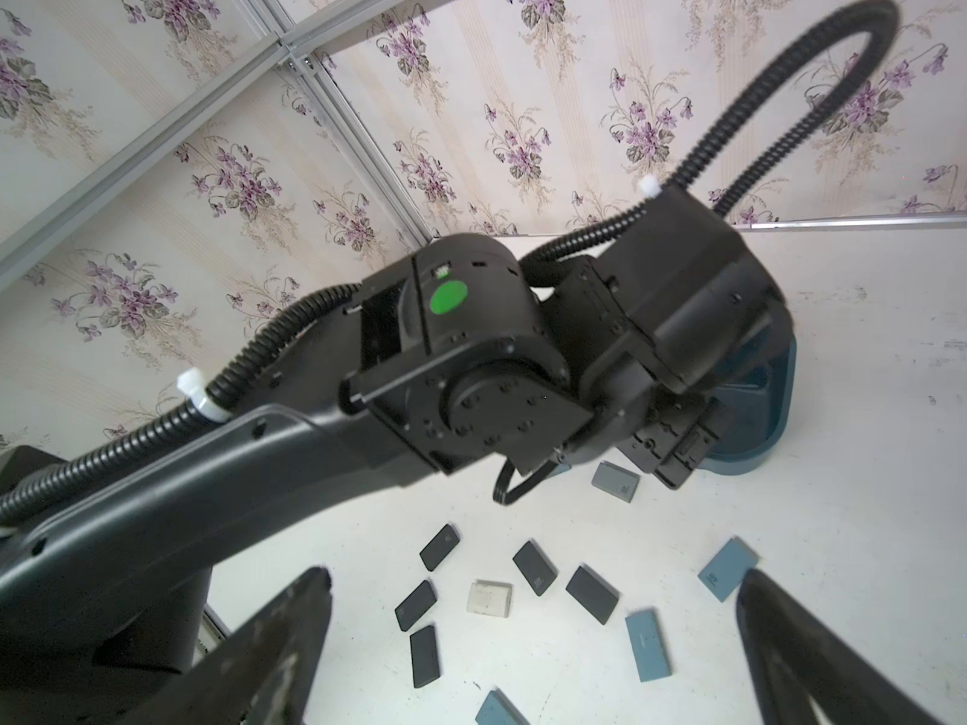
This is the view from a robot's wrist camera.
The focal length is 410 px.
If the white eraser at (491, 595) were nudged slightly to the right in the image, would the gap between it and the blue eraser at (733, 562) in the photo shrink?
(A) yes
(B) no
A
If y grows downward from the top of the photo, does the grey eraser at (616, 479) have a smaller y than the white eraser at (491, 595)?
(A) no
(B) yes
B
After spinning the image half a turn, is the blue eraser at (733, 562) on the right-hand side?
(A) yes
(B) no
B
